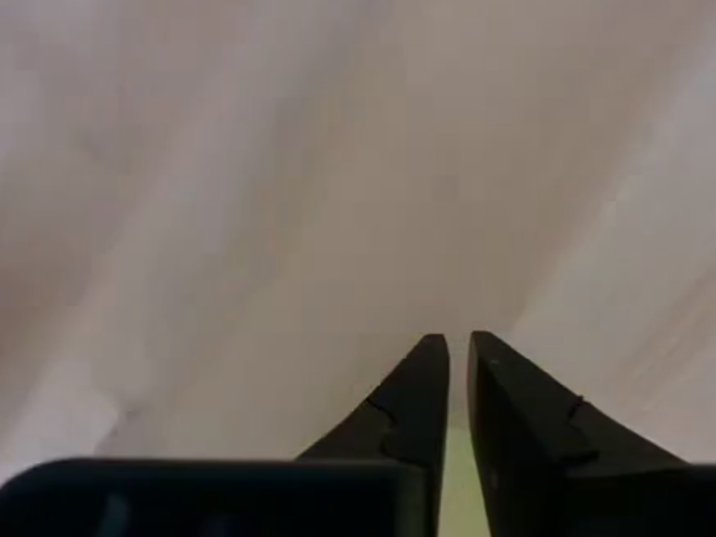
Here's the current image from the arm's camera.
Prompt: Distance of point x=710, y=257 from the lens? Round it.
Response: Approximately 10 inches.

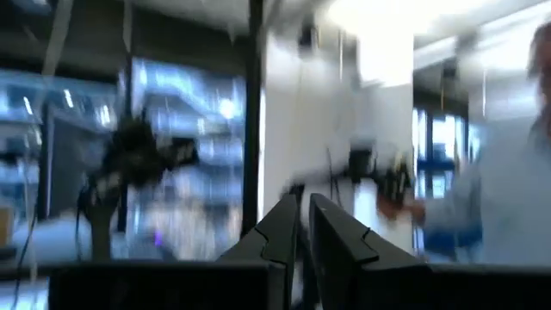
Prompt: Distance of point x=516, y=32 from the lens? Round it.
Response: Approximately 99 inches.

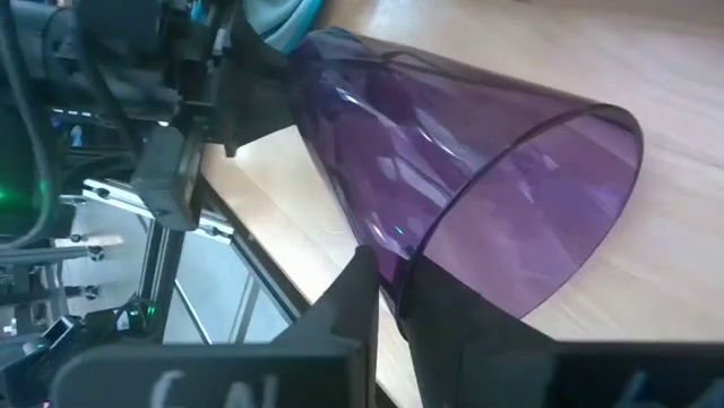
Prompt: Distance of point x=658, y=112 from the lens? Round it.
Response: Approximately 5 inches.

